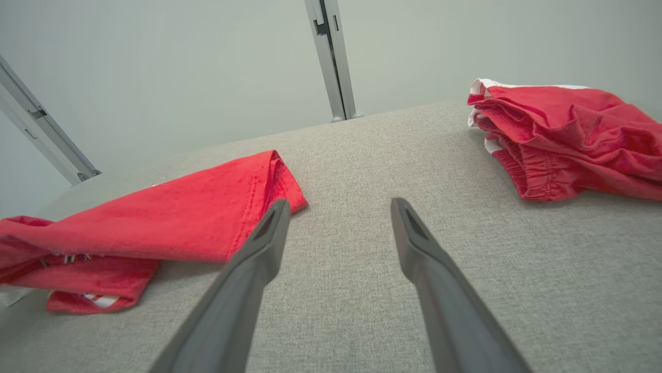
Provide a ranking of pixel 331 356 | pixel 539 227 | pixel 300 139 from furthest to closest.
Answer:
1. pixel 300 139
2. pixel 539 227
3. pixel 331 356

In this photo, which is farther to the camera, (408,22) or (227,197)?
(408,22)

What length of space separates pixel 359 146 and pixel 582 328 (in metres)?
0.27

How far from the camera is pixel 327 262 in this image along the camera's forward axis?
211mm

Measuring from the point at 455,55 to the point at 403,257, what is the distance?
2.532 feet

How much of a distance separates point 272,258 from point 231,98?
82.1 cm

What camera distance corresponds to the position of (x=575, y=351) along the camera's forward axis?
134mm

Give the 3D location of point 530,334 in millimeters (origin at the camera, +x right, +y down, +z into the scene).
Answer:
(119, 87, 145)

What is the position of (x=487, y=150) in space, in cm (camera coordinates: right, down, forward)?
(17.4, -3.9, 27.8)

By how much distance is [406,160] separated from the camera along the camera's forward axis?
296mm

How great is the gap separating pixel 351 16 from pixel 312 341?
718mm

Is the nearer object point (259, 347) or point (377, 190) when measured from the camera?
point (259, 347)

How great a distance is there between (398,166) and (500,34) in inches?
24.83

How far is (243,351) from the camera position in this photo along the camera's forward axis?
0.06m

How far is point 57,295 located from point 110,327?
7.0 cm

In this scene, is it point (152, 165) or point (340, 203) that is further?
point (152, 165)

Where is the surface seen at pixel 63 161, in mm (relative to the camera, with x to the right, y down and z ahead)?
(-939, -87, 862)

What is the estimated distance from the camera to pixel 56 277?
0.21m

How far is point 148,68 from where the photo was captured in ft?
2.46

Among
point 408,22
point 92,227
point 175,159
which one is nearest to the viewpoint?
point 92,227

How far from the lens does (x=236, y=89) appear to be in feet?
2.56

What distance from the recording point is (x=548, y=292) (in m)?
0.16

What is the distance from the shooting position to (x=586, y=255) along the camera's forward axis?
6.70 inches
